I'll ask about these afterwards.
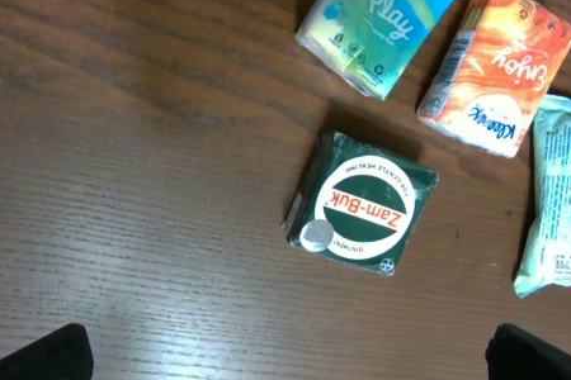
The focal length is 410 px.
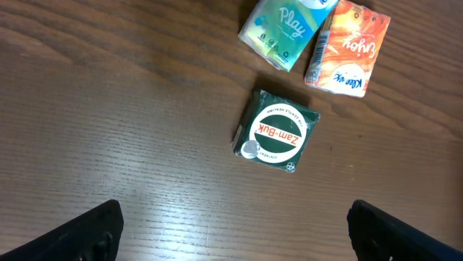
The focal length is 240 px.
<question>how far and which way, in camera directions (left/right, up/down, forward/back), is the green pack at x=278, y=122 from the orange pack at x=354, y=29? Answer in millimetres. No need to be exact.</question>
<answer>64 to the left, 80 down, 6 forward</answer>
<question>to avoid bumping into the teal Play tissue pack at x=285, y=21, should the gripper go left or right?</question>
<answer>left</answer>
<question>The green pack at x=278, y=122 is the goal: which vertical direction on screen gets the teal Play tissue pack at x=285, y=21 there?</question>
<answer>down</answer>
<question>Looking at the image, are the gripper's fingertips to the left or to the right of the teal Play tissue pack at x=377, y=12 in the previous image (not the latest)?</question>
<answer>left</answer>
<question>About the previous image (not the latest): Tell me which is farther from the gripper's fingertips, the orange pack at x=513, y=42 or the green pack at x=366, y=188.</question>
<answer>orange pack</answer>
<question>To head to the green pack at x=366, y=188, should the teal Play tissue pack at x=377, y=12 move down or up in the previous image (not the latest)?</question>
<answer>down</answer>
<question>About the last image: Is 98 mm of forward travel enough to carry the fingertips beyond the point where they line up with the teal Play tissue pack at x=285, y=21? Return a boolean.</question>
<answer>false</answer>
